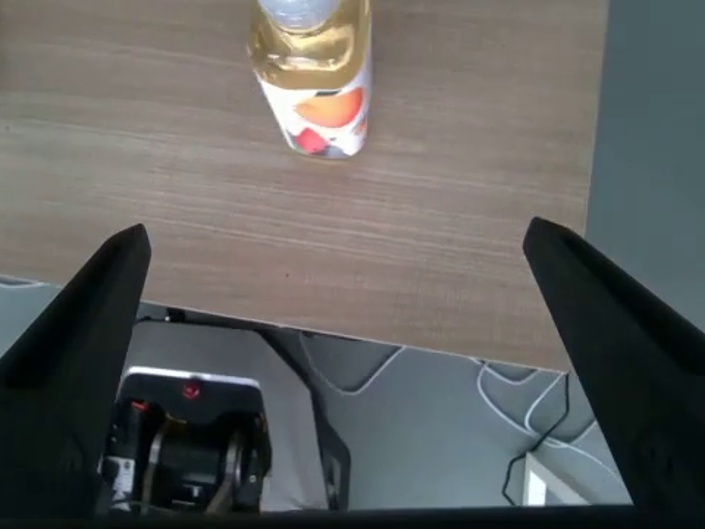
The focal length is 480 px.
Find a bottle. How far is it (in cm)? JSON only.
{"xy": [312, 34], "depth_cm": 22.1}
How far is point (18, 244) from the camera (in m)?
0.401
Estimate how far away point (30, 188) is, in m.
0.406
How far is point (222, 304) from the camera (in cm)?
37.4
